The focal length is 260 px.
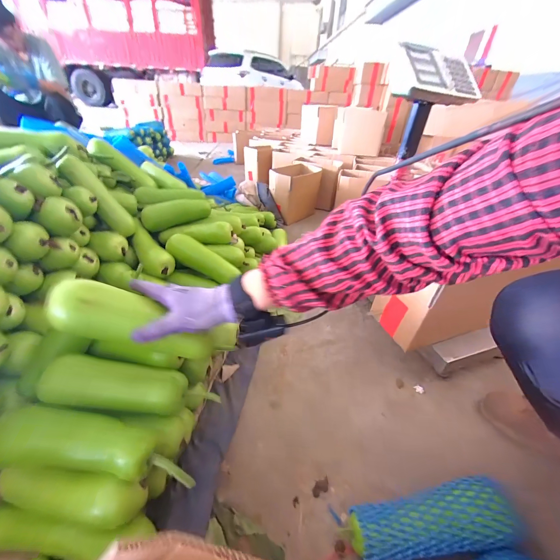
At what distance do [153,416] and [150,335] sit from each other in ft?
0.504

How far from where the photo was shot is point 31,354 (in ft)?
1.472

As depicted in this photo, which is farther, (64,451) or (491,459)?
(491,459)

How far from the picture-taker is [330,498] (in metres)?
0.425

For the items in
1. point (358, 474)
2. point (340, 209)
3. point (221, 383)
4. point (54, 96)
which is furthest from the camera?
point (54, 96)

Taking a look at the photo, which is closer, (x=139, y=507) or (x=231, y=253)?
(x=139, y=507)

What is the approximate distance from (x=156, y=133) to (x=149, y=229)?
1.703 meters

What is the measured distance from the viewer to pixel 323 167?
1295mm

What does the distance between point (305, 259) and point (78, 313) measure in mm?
284

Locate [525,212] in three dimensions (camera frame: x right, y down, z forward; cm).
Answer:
(18.1, -5.0, 19.0)

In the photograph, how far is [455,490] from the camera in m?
0.393

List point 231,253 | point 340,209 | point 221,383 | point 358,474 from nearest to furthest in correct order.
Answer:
point 340,209 < point 358,474 < point 221,383 < point 231,253

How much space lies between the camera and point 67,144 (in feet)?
2.166

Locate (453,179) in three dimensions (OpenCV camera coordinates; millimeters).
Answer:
(154, -89, 230)

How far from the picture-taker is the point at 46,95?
6.137 feet

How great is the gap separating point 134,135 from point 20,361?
194.3 centimetres

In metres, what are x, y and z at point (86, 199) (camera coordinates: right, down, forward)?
(-0.440, -0.183, 0.586)

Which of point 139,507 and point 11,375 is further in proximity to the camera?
point 11,375

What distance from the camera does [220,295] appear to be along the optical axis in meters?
0.336

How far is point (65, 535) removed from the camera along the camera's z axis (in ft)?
1.088

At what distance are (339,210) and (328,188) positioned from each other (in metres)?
1.103

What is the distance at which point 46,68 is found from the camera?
1768mm

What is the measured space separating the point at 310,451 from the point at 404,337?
302mm
